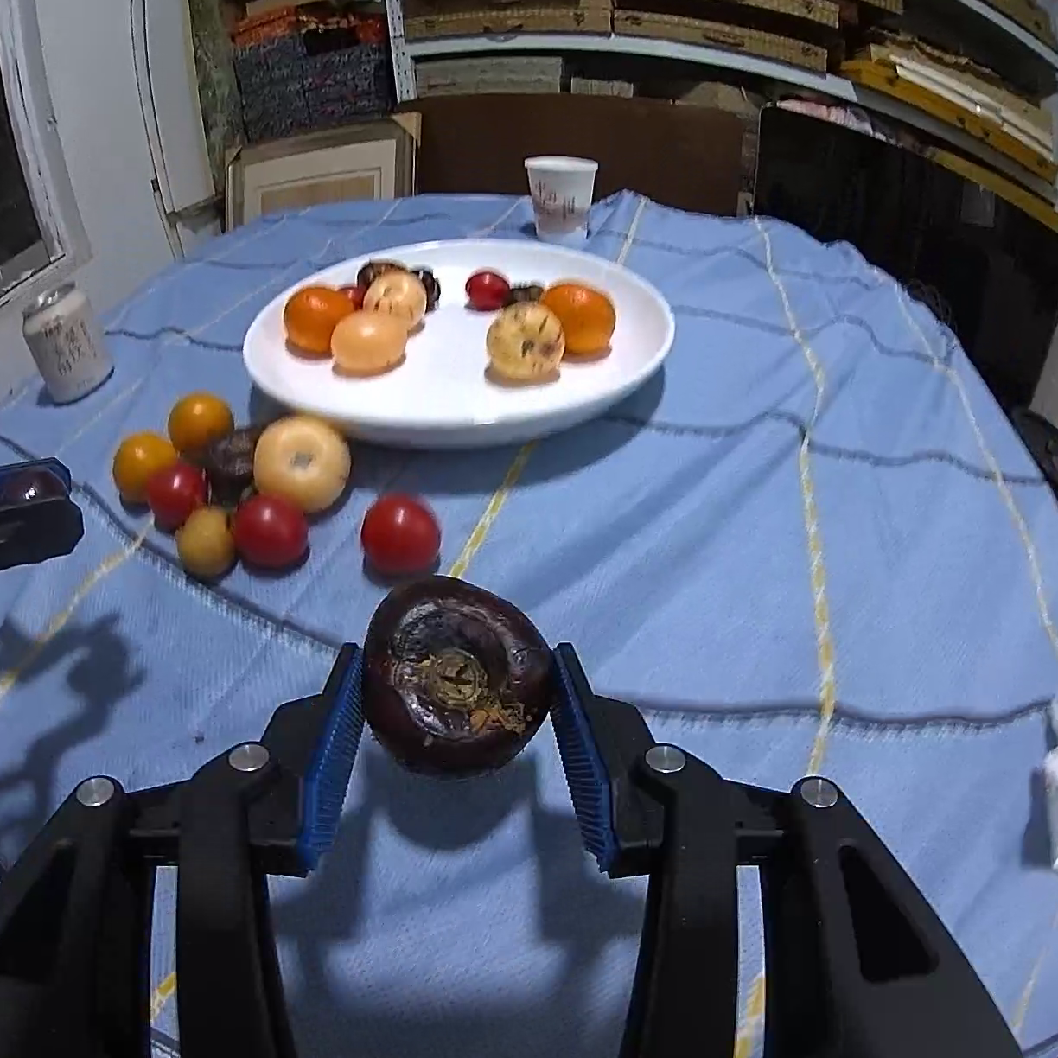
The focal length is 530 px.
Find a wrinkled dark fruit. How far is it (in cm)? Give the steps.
Pixel: (458, 669)
Edge pixels: (362, 675), (552, 675)
Size in pixels = 552 - 362 = 190 px
True size ≈ 4.0 cm
Depth = focal length · true size / size in pixels = 530 · 4.0 / 190 = 11.2 cm
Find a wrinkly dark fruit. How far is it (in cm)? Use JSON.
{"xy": [228, 462], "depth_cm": 23.8}
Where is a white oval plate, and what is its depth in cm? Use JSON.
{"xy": [439, 400], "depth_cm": 27.6}
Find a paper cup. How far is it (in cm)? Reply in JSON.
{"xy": [559, 181], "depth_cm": 42.9}
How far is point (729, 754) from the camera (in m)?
0.144
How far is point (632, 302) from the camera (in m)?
0.311
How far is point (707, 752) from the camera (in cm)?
14.6
